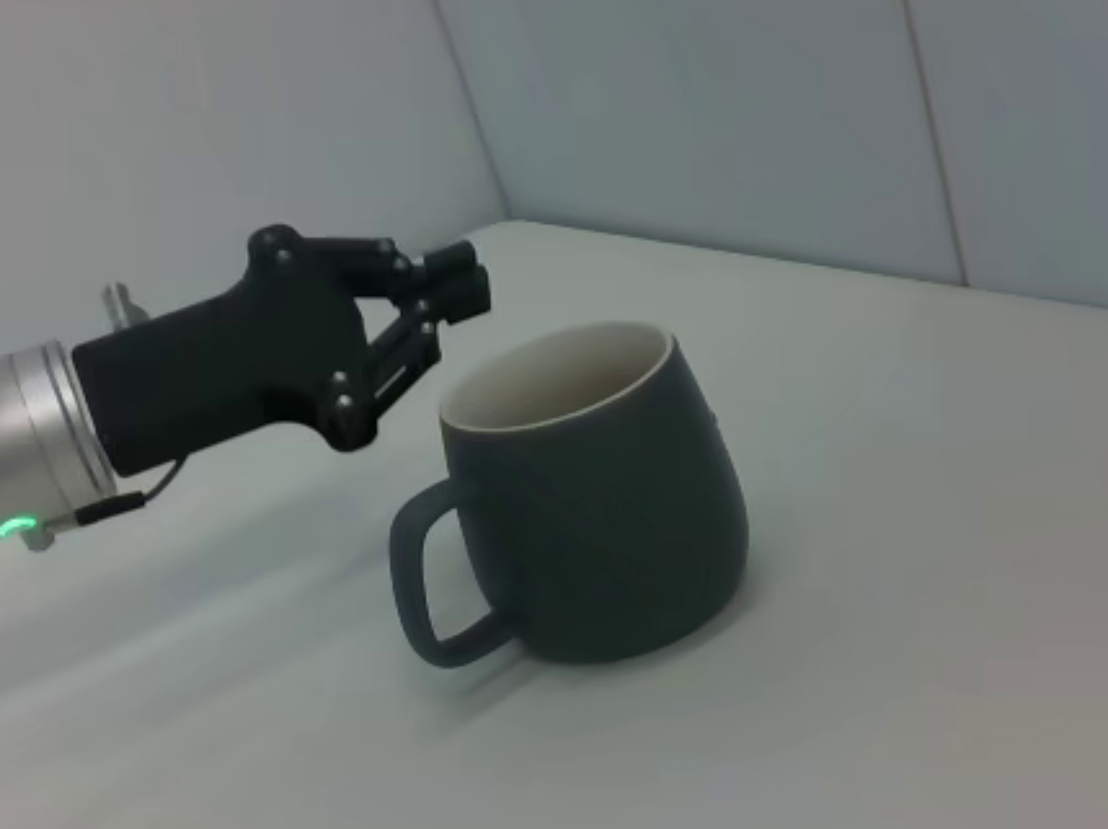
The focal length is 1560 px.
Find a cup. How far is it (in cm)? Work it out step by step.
Pixel: (590, 494)
Endpoints: (392, 545), (732, 460)
Apparent size = √((732 - 392)² + (545 - 460)²) = 350 px
Actual size ≈ 11.4 cm
Depth = focal length · actual size / apparent size = 1560 · 11.4 / 350 = 50.8 cm
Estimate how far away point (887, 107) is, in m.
0.67
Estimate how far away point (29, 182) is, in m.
0.87
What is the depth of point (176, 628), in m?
0.62
